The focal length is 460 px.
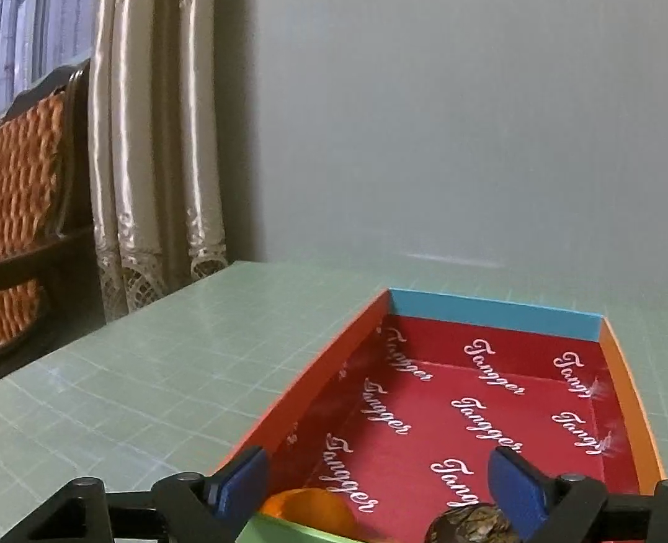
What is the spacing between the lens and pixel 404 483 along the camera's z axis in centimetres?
21.2

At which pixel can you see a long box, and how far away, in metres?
(633,403), 0.182 metres

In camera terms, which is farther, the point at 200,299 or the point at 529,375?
the point at 200,299

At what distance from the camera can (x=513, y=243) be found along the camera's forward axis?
0.530 m

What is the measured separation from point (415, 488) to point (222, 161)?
60.7 cm

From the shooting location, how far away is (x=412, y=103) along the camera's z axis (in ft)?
1.817

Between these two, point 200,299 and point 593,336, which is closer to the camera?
point 593,336

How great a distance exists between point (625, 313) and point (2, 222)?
42.58 inches

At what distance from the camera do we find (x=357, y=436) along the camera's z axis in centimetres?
25.2

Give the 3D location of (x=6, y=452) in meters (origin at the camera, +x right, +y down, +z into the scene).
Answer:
(-0.220, 0.106, 0.231)

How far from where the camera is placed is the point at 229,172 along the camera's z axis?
0.703 metres

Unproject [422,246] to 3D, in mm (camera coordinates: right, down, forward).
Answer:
(113, -34, 590)

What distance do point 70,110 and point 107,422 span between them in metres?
0.639

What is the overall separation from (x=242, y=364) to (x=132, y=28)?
522 mm

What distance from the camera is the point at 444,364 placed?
1.083 ft

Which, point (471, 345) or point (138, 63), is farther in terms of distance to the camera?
point (138, 63)

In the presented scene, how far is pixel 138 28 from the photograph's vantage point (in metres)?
0.560

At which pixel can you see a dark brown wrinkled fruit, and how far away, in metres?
[474, 534], 0.145 metres

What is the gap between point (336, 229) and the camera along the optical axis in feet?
2.117
